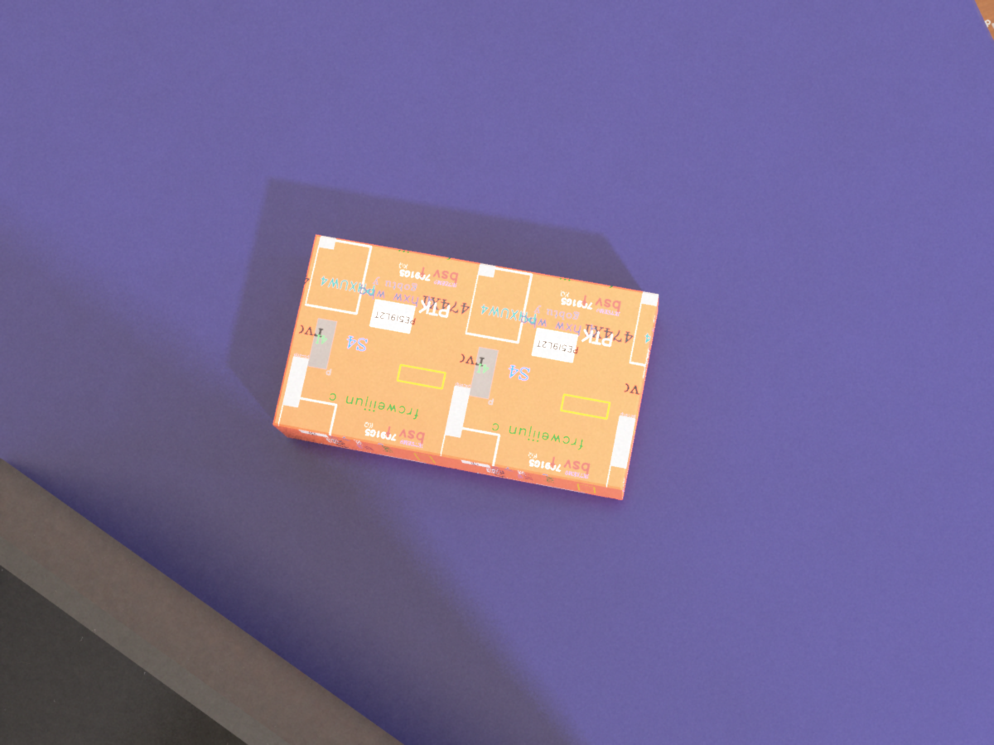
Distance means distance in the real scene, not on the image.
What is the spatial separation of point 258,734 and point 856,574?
11.81 inches

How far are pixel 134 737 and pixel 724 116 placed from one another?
35.4 centimetres

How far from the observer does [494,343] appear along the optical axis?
2.244 feet

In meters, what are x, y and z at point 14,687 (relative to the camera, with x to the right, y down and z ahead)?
(-0.196, 0.128, 0.698)

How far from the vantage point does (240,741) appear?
0.69 m

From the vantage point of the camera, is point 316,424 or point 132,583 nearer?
point 132,583

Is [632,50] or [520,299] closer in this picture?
[520,299]

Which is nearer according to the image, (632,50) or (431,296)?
(431,296)

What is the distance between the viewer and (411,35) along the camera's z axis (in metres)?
0.75

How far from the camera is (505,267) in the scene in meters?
0.69

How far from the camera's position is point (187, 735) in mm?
689

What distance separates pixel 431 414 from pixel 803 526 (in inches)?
6.15

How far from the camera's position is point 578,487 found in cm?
68.8

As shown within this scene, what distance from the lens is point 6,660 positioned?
0.70m

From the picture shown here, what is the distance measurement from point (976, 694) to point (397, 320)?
0.27 metres

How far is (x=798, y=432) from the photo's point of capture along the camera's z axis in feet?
2.29

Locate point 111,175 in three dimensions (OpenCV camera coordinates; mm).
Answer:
(-167, -86, 745)
